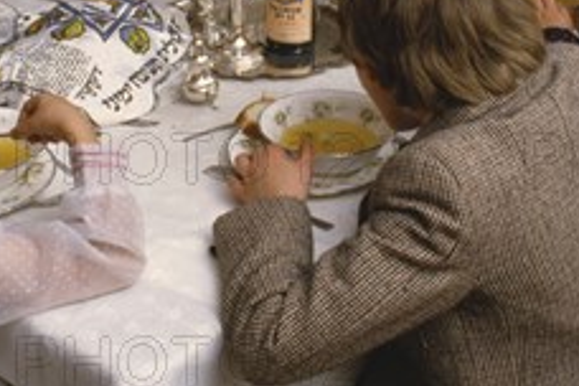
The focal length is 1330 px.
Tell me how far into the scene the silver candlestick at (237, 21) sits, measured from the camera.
Approximately 172.2 cm.
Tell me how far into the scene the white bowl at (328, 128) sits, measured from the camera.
Approximately 151.5 cm.
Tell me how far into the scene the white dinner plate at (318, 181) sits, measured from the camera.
Approximately 141.4 cm.
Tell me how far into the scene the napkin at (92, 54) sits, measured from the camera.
Approximately 159.4 cm.
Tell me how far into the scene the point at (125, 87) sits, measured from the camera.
Approximately 158.2 cm.
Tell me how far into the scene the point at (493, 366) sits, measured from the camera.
Approximately 123.5 cm.
